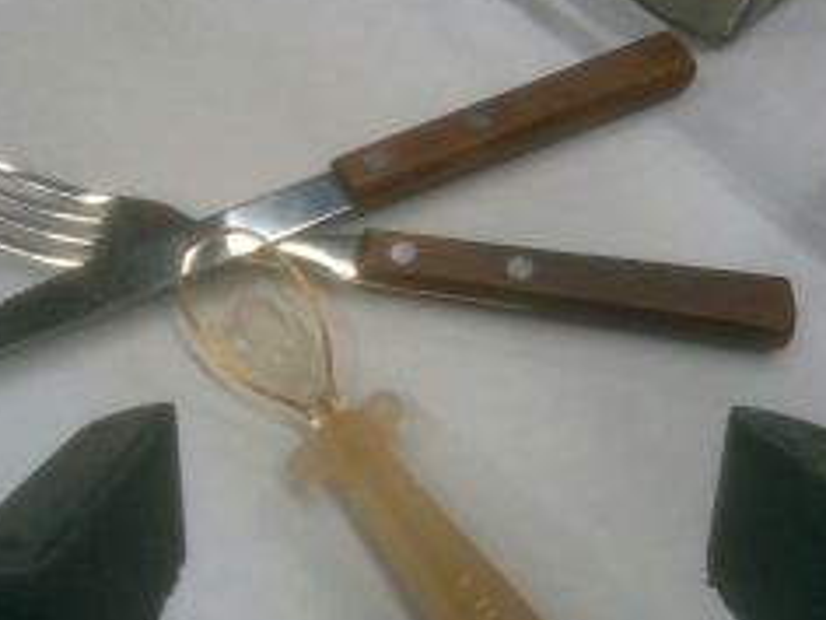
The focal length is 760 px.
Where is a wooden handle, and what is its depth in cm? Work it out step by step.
Location: (638, 71)
Endpoints: (504, 91), (526, 150)
Apparent span = √((526 − 504)² + (150 − 91)²) = 63 px
Physical span ≈ 1.6 cm
Depth = focal length × physical span ÷ apparent span = 760 × 1.6 ÷ 63 = 19.3 cm
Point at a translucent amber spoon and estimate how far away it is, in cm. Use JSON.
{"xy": [250, 302], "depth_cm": 17.9}
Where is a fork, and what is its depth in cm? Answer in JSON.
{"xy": [19, 211], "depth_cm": 19.3}
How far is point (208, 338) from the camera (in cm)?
17.4
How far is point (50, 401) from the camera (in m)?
0.173
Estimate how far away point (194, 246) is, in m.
0.178
